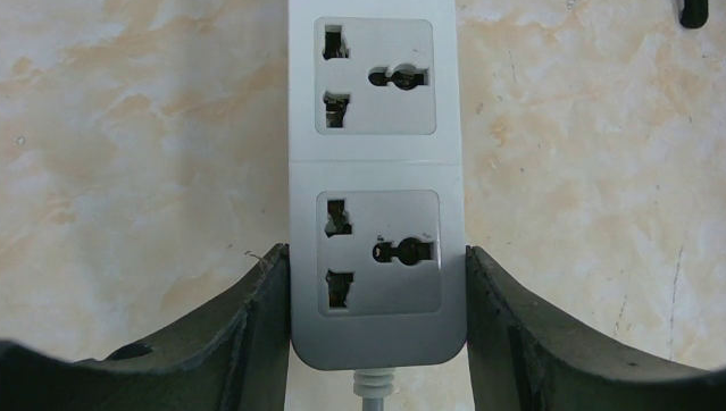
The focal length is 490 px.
what is distance between pixel (642,36) and pixel (537,311)
Report lengths in millimeters. Just the number.
Answer:
243
Nearer to camera: pixel (642,36), or pixel (155,203)?
Answer:
pixel (155,203)
Not the pixel distance, the real one: how far is pixel (516,375) from pixel (678,246)? Report lengths in millimeters. Just the number.
Answer:
228
What's the depth of pixel (201,279) in this frame? Report lengths in millimeters. Just the number.
Answer:
184
